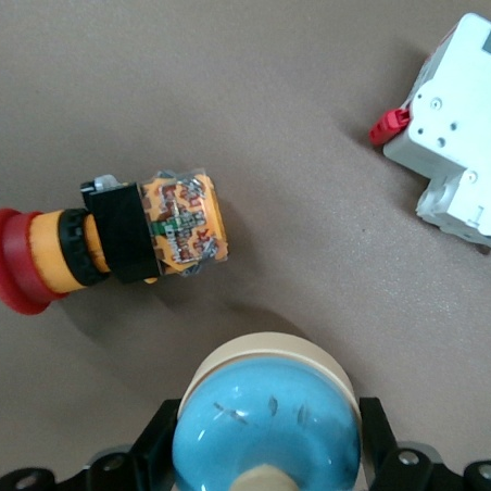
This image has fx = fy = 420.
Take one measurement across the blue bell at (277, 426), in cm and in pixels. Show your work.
Real size ≈ 5.6 cm
Edges: (176, 426), (361, 426)
Apparent size = 361 − 176 = 185 px
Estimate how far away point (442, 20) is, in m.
0.166
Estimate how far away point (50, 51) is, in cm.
16.0
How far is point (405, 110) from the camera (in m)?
0.139
